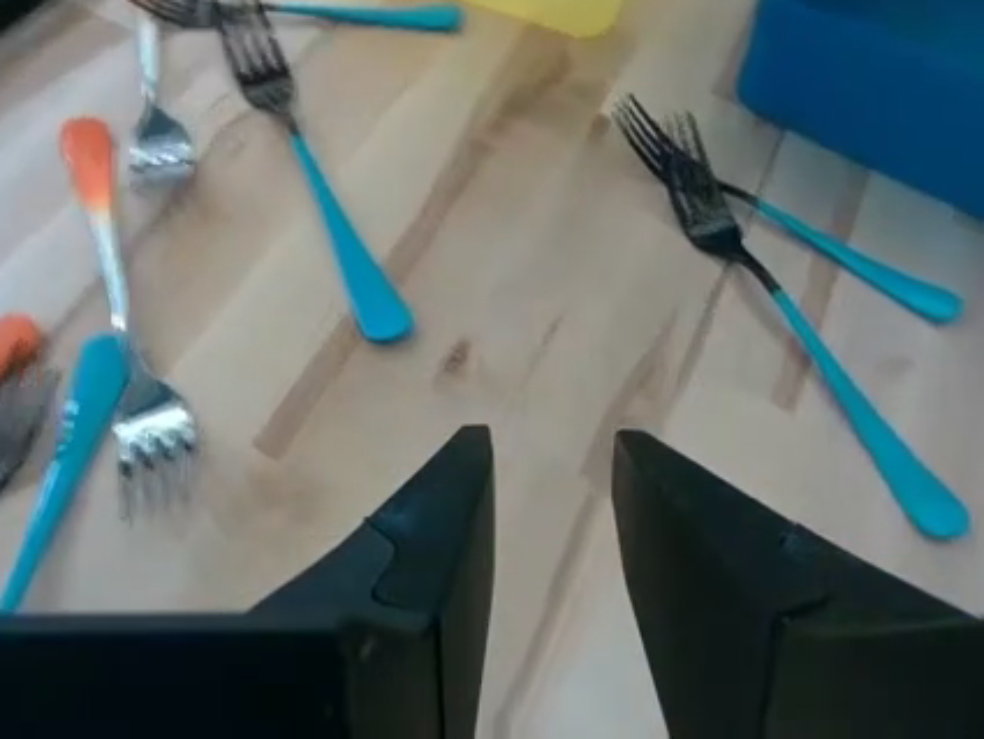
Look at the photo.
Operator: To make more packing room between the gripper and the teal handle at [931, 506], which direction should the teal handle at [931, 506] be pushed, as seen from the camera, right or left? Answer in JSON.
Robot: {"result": "right"}
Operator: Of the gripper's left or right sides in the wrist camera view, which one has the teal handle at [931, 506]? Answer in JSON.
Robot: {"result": "right"}
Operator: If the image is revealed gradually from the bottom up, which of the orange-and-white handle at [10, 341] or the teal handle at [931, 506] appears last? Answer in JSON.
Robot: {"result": "the orange-and-white handle"}
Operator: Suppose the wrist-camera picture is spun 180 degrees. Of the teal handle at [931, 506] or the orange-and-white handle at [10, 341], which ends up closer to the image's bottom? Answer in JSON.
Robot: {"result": "the orange-and-white handle"}
